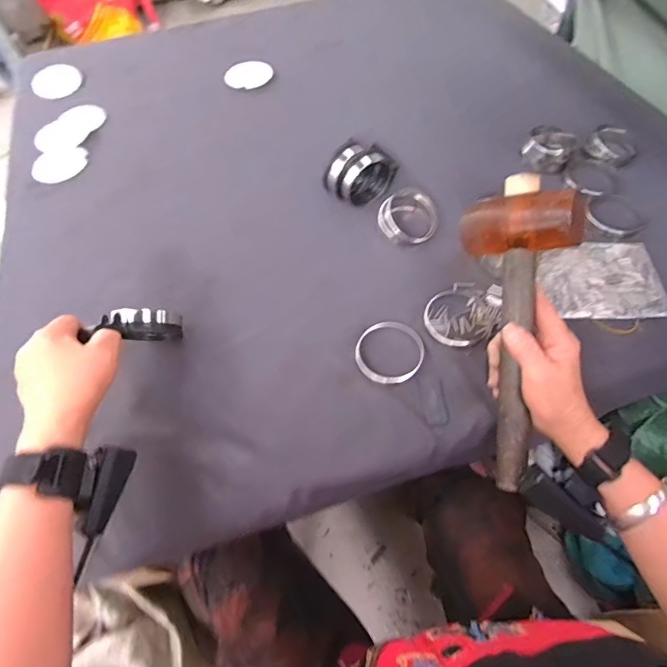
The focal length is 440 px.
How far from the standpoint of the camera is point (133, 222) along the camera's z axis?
626 mm

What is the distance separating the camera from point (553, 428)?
390 mm

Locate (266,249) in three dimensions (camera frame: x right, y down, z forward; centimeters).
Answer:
(-9.1, -11.4, 58.9)

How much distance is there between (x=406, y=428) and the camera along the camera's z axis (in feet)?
1.408

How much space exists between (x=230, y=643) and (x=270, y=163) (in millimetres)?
606

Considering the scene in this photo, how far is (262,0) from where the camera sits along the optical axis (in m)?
1.931

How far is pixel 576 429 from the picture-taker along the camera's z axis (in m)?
0.382

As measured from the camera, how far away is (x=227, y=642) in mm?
422

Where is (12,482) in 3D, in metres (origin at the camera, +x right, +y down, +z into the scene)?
(-0.220, 0.102, 0.299)

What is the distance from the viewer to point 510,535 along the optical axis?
1.481 ft

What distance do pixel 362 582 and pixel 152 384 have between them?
1.862ft

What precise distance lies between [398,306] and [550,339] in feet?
0.546

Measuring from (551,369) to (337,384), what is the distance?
0.663ft

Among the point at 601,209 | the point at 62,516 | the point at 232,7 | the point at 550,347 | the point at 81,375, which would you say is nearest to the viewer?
the point at 62,516

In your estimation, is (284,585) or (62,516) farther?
(284,585)

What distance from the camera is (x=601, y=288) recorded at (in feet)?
1.652

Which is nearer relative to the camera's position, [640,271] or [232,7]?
[640,271]

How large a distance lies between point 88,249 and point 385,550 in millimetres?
702

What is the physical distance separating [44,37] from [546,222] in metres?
2.139

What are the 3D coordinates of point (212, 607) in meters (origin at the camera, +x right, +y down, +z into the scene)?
(-0.122, 0.277, 0.441)

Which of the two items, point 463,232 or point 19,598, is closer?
point 19,598

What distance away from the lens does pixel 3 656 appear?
0.247 m

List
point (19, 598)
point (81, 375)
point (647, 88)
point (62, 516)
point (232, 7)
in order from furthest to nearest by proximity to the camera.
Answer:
point (232, 7)
point (647, 88)
point (81, 375)
point (62, 516)
point (19, 598)
